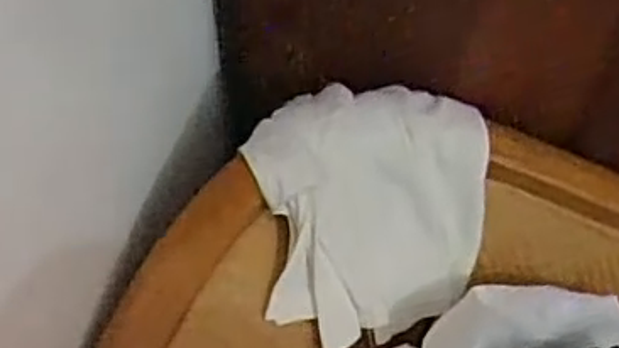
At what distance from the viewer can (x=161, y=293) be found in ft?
1.848

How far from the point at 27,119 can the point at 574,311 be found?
1.497 feet

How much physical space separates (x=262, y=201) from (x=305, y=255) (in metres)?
0.047

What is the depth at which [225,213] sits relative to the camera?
1.956 feet

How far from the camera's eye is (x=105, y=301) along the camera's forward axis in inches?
21.50

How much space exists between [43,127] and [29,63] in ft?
0.115

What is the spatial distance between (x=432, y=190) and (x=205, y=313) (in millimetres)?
184

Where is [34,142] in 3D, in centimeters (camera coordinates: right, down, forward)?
(-12.8, -1.4, 43.7)

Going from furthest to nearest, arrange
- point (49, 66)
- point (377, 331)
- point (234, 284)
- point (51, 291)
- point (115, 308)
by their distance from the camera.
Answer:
point (377, 331), point (234, 284), point (115, 308), point (51, 291), point (49, 66)

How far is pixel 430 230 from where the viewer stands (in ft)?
2.261

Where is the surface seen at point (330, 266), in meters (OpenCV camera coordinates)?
(0.014, 0.061, 0.644)

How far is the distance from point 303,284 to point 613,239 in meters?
0.246

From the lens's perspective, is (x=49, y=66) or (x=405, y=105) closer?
(x=49, y=66)

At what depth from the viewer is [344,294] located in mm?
660

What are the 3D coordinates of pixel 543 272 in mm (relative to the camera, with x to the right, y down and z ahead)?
(174, 73, 739)

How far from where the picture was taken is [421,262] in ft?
2.286

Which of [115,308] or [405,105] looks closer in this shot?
[115,308]

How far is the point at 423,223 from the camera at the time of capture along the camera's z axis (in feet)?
2.244

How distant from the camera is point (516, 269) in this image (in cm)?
73.8

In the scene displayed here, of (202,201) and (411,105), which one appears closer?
(202,201)

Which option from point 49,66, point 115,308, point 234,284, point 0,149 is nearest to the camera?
point 0,149

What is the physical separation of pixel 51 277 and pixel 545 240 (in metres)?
0.389

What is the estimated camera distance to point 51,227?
0.473m
